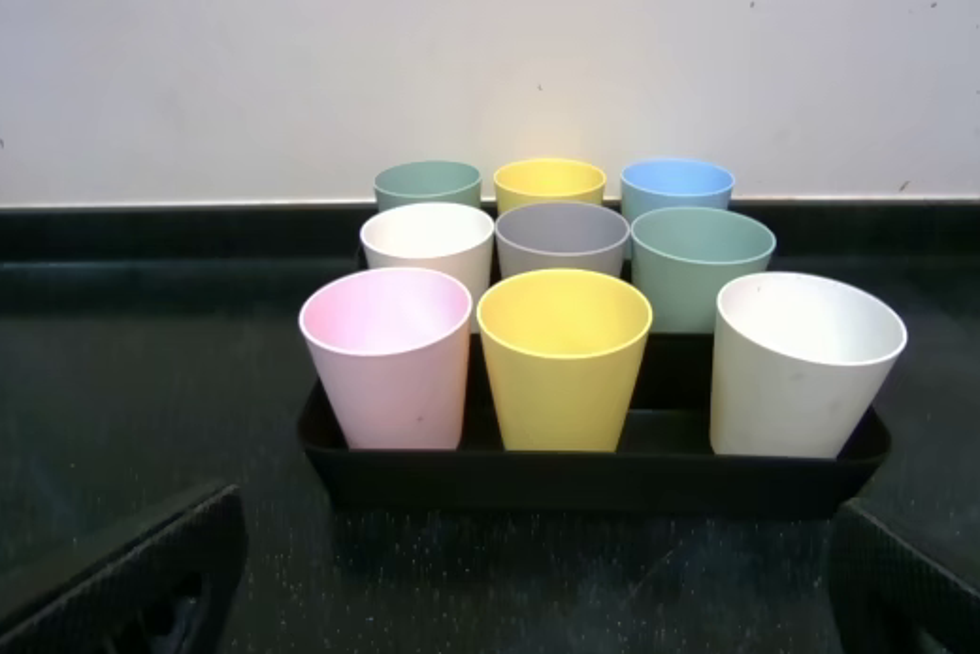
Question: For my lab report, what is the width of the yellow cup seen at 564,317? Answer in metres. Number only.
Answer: 0.064

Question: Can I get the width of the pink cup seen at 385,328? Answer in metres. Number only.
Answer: 0.065

